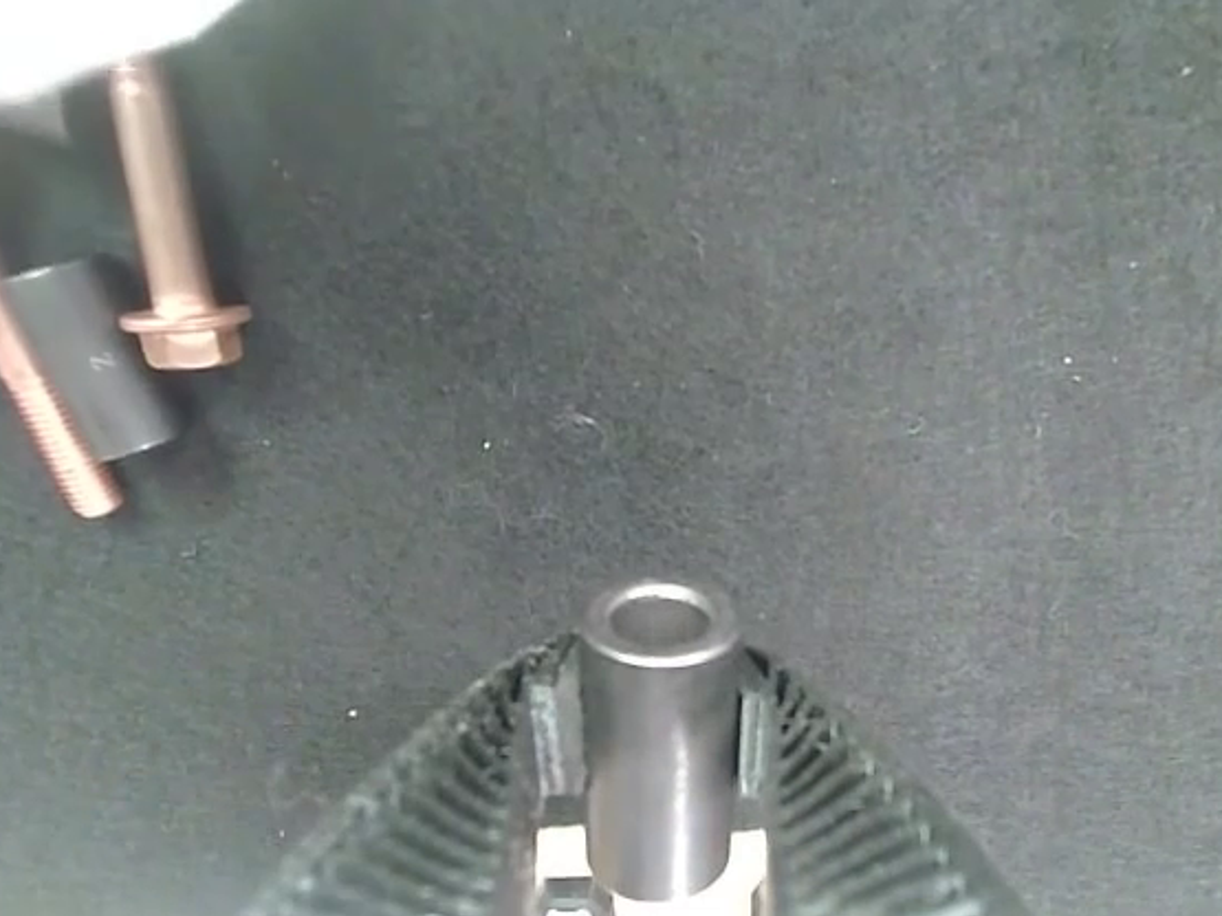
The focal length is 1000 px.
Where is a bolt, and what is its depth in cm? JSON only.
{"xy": [164, 199], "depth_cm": 17.5}
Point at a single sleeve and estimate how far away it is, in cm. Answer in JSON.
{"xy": [663, 771], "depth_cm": 11.9}
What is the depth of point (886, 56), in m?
0.165
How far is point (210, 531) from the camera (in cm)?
21.1
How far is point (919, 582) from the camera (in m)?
0.205
